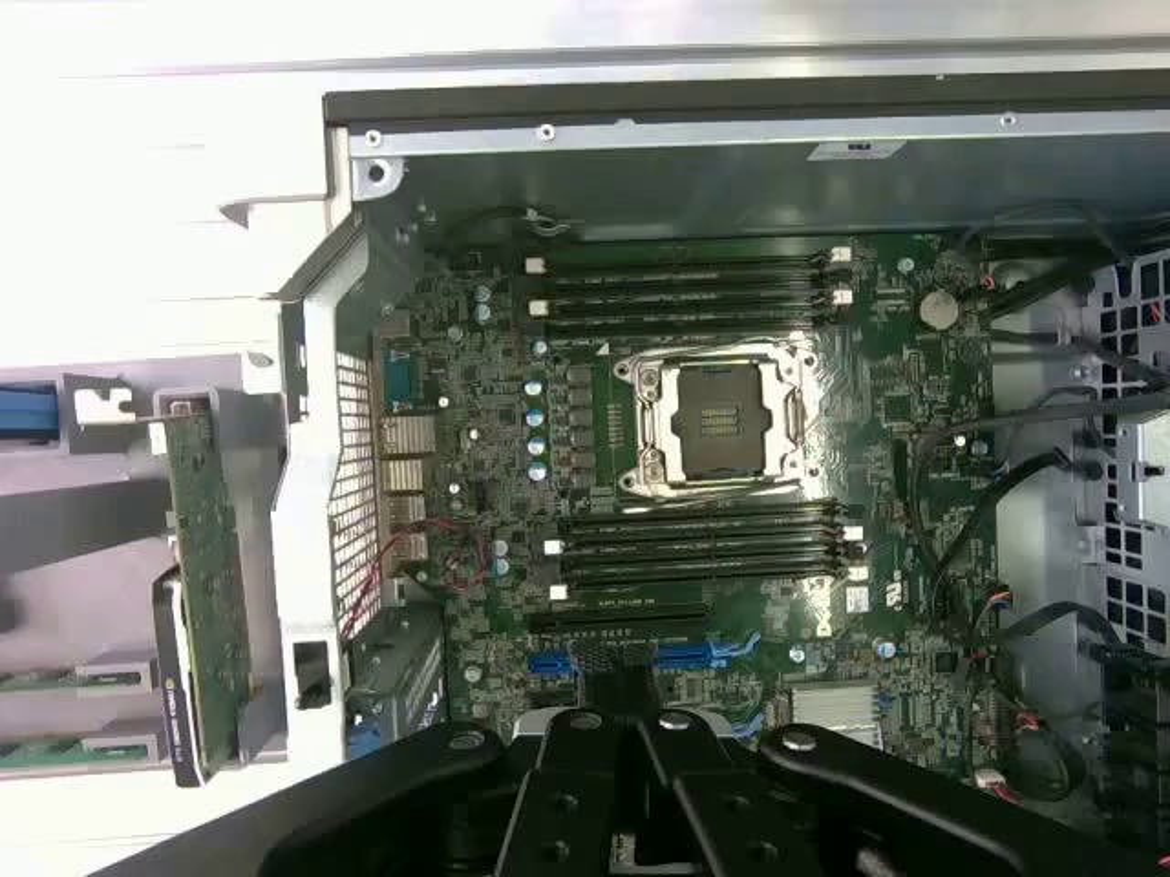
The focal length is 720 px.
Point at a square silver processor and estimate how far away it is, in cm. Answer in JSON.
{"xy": [724, 410], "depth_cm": 35.9}
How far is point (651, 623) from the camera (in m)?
0.36
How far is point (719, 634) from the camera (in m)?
0.36
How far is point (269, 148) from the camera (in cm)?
20.5
